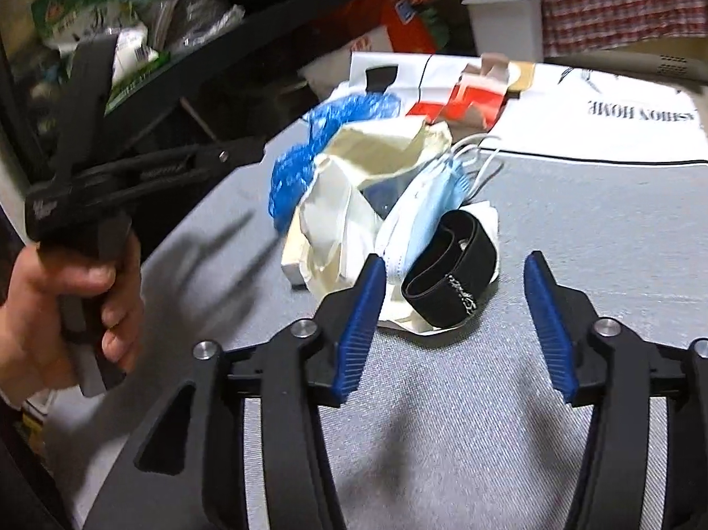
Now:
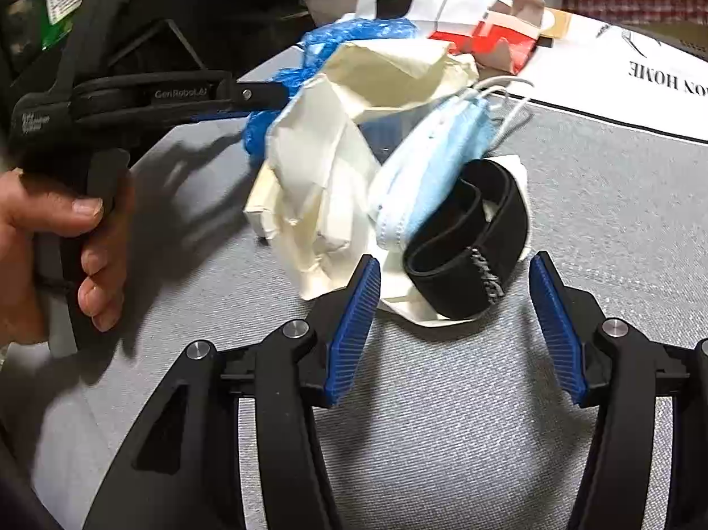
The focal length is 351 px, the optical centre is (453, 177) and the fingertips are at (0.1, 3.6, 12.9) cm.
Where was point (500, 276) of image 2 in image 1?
[472, 293]
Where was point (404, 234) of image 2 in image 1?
[402, 271]
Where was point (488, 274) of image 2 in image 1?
[462, 292]
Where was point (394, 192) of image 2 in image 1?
[393, 240]
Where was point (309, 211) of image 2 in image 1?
[331, 260]
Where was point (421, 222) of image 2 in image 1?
[412, 261]
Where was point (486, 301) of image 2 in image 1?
[465, 312]
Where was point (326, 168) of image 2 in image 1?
[341, 228]
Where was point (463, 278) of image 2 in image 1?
[444, 296]
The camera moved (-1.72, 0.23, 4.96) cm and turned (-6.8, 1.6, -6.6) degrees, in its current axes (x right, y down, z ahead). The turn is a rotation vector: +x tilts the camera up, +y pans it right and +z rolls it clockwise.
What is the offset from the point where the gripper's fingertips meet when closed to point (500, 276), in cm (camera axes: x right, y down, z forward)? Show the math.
Same point in image 1: (472, 293)
Lens distortion: small
With the camera's turn undone = (472, 293) rotated by (6.8, -1.6, 6.6) degrees = (451, 249)
Parallax in x = 451 − 500 = -49 px
Pixels from centre = 451 − 453 = -2 px
Depth = (focal length × move right − pixels from centre × move ahead) / parallax = (351 × (-1.72) − (-2) × 4.96) / (-49) = (-603.72 − (-9.92)) / (-49) = -593.8 / (-49) = 12.1 cm
Right of the camera = (x − centre x) × depth / focal length = (500 − 453) × 12.1 / 351 = 1.6 cm
Down from the camera = (y − centre y) × depth / focal length = (276 − 177) × 12.1 / 351 = 3.4 cm
Offset = (right, down, depth) − fingertips = (1.6, 3.4, 12.1) − (0.1, 3.6, 12.9) = (1.5, -0.2, -0.8) cm
Would the fingertips close on that exact spot? yes
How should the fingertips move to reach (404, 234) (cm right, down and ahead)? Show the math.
Same point in image 1: (402, 271)
Lens distortion: small
With the camera's turn undone = (402, 271) rotated by (6.8, -1.6, 6.6) degrees = (385, 221)
Parallax in x = 385 − 404 = -19 px
Pixels from centre = 385 − 453 = -68 px
Depth = (focal length × move right − pixels from centre × move ahead) / parallax = (351 × (-1.72) − (-68) × 4.96) / (-19) = (-603.72 − (-337.28)) / (-19) = -266.44 / (-19) = 14.0 cm
Right of the camera = (x − centre x) × depth / focal length = (404 − 453) × 14.0 / 351 = -2.0 cm
Down from the camera = (y − centre y) × depth / focal length = (234 − 177) × 14.0 / 351 = 2.3 cm
Offset = (right, down, depth) − fingertips = (-2.0, 2.3, 14.0) − (0.1, 3.6, 12.9) = (-2.1, -1.3, 1.1) cm
Would the fingertips close on that exact spot? maybe
